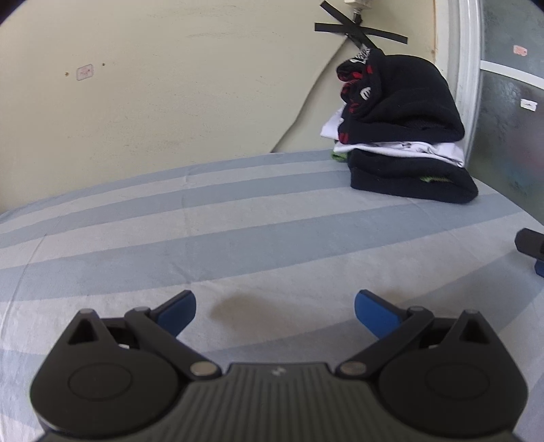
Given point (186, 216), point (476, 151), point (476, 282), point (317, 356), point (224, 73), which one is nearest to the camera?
point (317, 356)

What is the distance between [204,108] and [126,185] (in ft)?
0.572

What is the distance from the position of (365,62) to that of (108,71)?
16.24 inches

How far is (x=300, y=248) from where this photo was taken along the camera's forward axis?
0.206 m

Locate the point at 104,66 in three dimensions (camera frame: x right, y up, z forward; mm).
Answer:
(-279, 267, 266)

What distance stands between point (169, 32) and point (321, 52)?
0.262m

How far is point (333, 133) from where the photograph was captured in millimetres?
342

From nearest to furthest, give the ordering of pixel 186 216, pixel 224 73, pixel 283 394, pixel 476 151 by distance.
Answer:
pixel 283 394
pixel 186 216
pixel 224 73
pixel 476 151

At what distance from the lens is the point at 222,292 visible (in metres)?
0.168

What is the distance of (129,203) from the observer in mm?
283

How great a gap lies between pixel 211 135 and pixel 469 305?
416mm

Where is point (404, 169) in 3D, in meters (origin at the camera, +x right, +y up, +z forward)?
(0.160, 0.081, 0.286)

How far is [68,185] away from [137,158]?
0.504 ft

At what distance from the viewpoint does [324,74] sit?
38.6cm

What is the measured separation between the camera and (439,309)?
0.146m

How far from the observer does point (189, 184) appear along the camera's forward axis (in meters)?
0.320

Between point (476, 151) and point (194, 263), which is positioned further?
point (476, 151)

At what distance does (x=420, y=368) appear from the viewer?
5.3 centimetres

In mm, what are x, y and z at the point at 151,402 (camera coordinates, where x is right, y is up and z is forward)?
(-29, -38, 43)

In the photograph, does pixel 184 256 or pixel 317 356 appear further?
pixel 184 256

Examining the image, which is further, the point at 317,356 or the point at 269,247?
the point at 269,247

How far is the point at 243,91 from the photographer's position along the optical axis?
0.369m

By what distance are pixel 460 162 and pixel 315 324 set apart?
0.283m
